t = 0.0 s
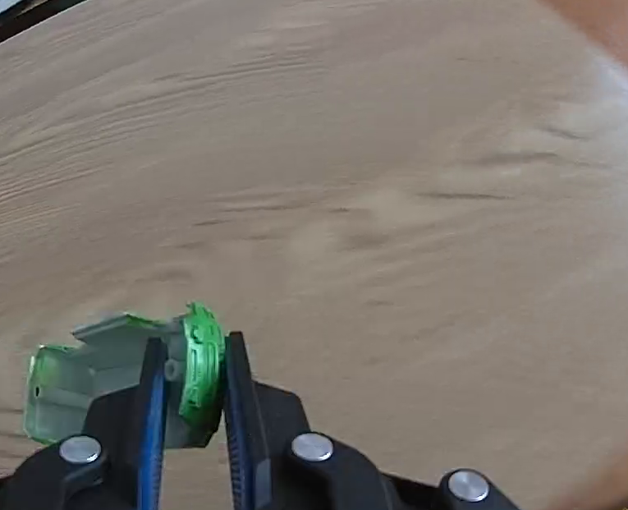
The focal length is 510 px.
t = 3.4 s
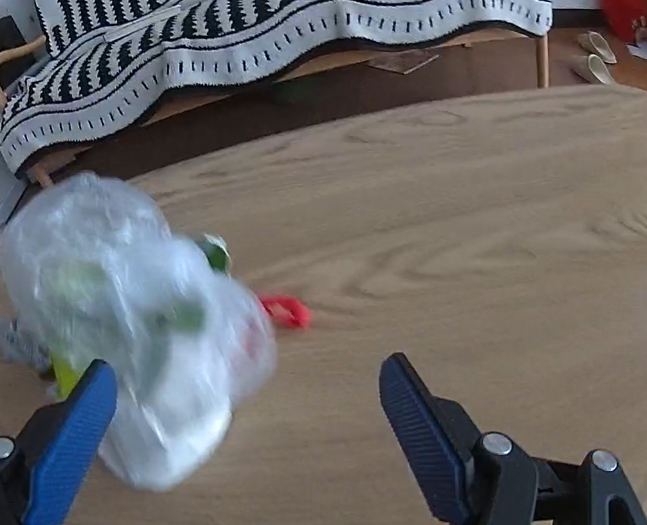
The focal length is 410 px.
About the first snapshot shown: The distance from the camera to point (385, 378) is 201 millimetres.
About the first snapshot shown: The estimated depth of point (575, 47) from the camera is 295 millimetres.
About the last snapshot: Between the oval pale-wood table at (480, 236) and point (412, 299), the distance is 71 millimetres.
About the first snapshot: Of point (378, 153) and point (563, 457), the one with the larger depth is point (378, 153).
